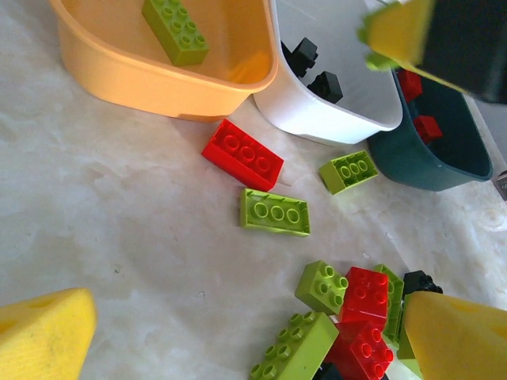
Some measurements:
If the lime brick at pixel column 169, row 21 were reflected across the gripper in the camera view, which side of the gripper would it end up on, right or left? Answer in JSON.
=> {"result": "right"}
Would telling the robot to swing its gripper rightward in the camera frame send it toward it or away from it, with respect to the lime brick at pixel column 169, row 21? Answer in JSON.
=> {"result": "away from it"}
